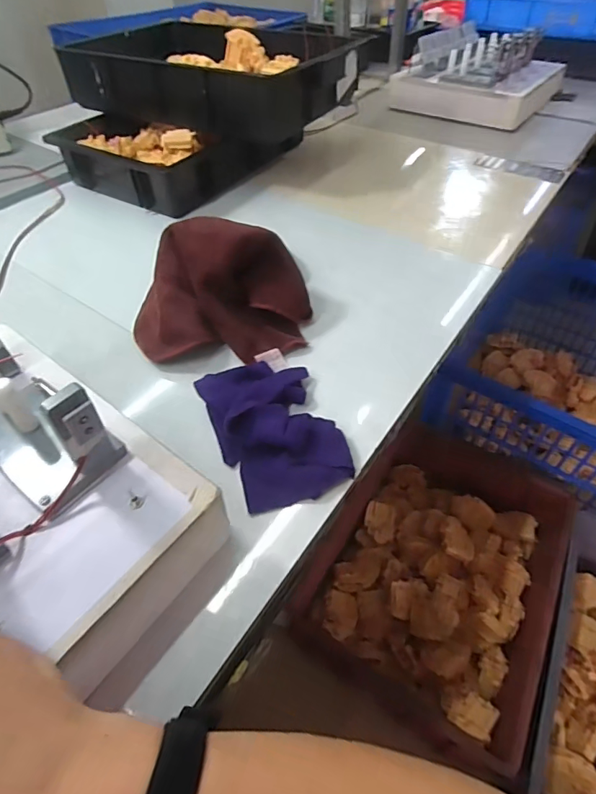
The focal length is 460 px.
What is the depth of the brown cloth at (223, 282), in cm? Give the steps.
Edge pixels: (136, 315), (312, 314)
Real span ≈ 20.2 cm
Span in the image = √((312 − 136)² + (315 − 314)²) = 176 px
Distance = focal length × real span ÷ span in the image = 460 × 20.2 ÷ 176 = 52.8 cm
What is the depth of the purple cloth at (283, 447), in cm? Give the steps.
Edge pixels: (250, 363), (305, 502)
Real span ≈ 14.3 cm
Span in the image = √((305 − 250)² + (502 − 363)²) = 149 px
Distance = focal length × real span ÷ span in the image = 460 × 14.3 ÷ 149 = 44.1 cm
